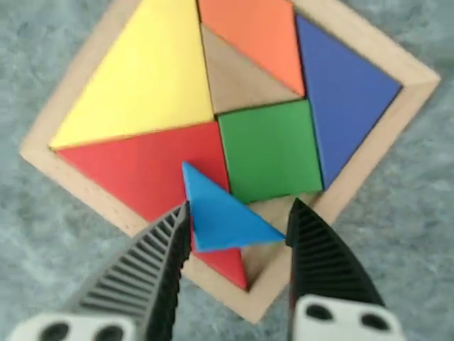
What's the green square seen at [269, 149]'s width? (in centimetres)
I'd say 3.4 cm.
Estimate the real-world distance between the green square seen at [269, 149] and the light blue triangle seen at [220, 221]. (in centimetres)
~3.2 cm
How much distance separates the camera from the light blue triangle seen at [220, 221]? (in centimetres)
11.9 cm.
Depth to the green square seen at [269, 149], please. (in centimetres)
About 12.1 cm from the camera.
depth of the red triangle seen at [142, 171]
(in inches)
Around 4.9 in.
